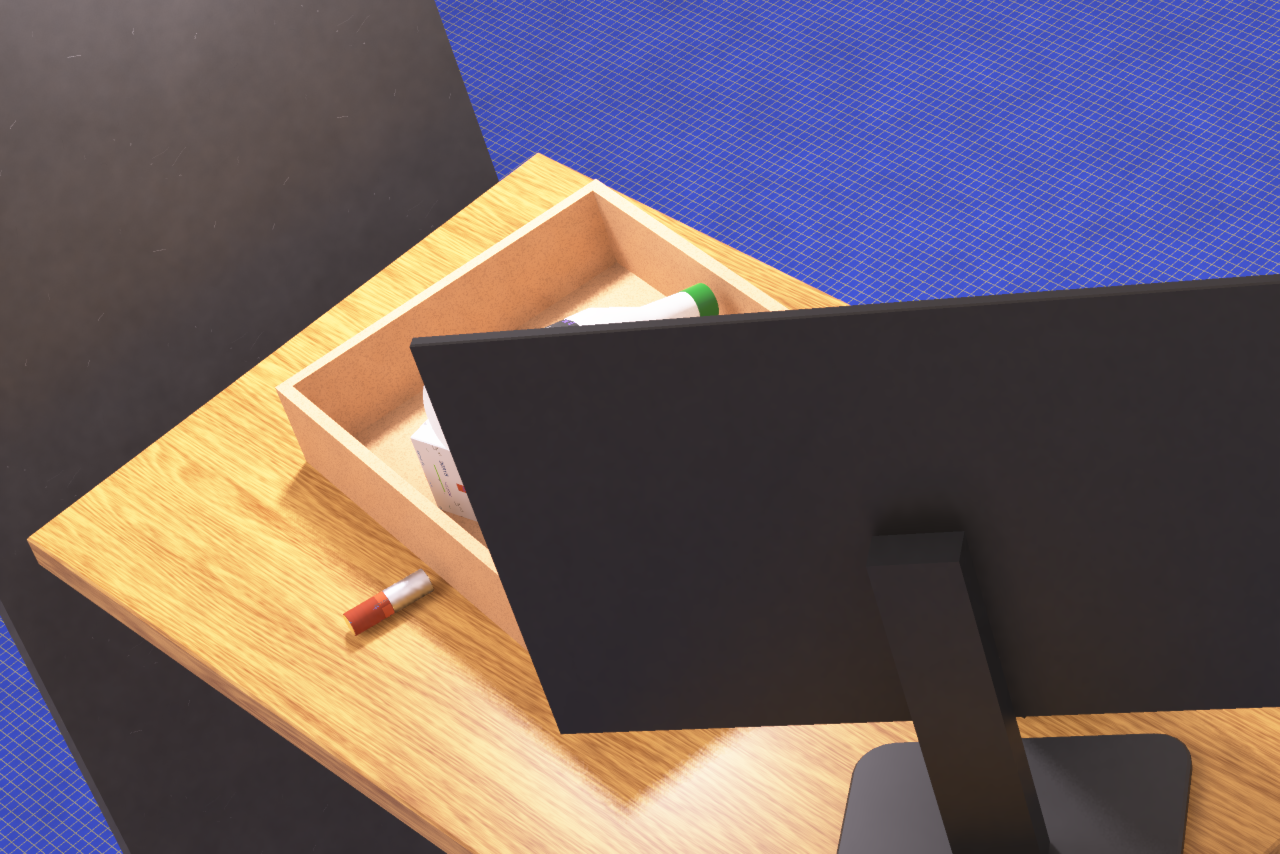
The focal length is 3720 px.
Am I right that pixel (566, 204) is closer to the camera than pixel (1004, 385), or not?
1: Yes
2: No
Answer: 2: No
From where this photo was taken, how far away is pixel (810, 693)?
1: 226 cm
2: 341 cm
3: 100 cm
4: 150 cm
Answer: 1: 226 cm
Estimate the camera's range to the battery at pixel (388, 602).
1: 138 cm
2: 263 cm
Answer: 2: 263 cm
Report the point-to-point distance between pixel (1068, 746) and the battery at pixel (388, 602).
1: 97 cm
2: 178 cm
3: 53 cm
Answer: 3: 53 cm
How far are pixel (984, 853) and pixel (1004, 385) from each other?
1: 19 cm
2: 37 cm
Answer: 2: 37 cm
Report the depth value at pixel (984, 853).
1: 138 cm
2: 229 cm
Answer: 2: 229 cm
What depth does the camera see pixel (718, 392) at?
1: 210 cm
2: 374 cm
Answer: 1: 210 cm
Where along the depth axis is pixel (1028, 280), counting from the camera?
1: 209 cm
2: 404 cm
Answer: 2: 404 cm
